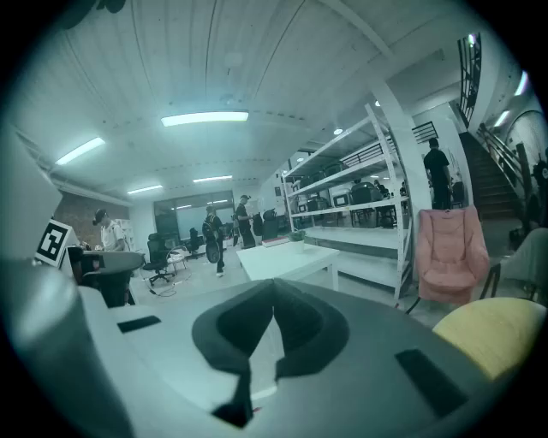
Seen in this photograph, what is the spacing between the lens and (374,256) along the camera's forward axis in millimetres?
1632

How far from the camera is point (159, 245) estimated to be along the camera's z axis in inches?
97.91

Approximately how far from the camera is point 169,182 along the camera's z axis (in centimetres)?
358.8

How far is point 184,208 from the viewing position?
4.26 metres

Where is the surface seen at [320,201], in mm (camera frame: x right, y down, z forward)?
(787, -261, 2066)

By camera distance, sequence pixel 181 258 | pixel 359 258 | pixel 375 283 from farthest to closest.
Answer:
pixel 181 258 → pixel 359 258 → pixel 375 283

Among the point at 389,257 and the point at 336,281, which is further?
the point at 389,257

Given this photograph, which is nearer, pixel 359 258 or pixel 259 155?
pixel 359 258

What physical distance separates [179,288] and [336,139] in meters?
3.53

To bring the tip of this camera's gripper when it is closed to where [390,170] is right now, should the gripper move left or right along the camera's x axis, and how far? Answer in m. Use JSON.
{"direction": "right", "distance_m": 1.028}

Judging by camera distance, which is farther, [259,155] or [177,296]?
[259,155]

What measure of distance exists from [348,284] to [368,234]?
692 mm

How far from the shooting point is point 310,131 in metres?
2.36

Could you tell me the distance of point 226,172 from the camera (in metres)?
4.16

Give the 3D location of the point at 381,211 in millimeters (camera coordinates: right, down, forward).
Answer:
(3207, -161, 3180)

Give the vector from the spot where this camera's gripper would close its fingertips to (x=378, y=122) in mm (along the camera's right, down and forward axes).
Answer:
(969, -922, 724)

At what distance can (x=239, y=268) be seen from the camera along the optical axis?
9.552ft

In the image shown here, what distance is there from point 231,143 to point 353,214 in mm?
4150

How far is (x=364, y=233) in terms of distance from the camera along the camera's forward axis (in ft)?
4.85

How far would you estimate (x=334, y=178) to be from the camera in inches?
57.92

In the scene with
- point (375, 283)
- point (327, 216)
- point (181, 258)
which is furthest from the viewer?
point (327, 216)

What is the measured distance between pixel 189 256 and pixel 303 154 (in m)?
7.81

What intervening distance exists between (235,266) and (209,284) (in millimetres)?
899

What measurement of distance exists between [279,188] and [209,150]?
3636 millimetres

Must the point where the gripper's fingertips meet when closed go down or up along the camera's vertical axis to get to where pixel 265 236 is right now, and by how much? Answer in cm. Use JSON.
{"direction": "down", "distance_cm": 25.3}

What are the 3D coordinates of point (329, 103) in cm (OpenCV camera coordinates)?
(97.2, -198.4, 170.6)

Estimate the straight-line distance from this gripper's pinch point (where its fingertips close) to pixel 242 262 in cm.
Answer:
90.0
